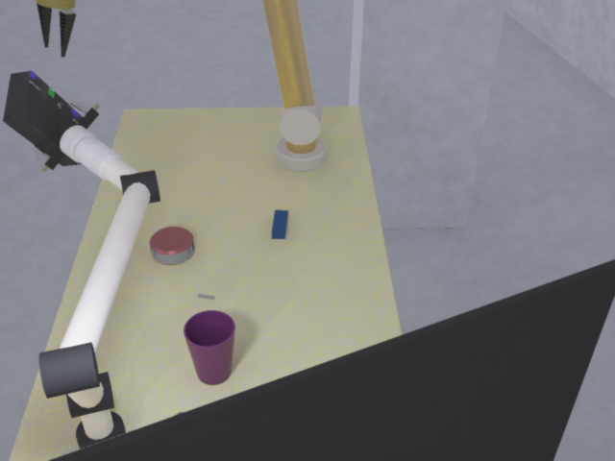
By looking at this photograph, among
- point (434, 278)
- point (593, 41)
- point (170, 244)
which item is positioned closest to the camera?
point (170, 244)

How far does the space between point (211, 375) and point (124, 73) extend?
10.323ft

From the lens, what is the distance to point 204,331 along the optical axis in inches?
46.13

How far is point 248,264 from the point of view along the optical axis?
1.40 m

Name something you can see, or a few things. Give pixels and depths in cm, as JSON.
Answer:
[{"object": "box", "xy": [38, 113], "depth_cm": 122.4}, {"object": "cup", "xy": [210, 333], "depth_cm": 117.8}]

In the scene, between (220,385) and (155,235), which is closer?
(220,385)

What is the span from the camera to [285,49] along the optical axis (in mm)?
1490

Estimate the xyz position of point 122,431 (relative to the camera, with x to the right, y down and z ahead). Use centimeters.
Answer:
(-27.0, 29.4, 105.9)

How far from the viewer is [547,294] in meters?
0.64

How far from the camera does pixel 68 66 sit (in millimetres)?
4032

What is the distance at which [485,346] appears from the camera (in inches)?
25.40

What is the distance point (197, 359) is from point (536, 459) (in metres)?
0.53

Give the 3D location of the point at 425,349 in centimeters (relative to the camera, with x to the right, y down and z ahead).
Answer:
(9.8, 9.9, 60.6)

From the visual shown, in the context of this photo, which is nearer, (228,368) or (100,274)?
(100,274)

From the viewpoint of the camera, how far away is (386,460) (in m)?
0.69

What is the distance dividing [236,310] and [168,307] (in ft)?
0.41

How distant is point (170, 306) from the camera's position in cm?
130.7

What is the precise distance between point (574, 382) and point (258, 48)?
3.72 meters
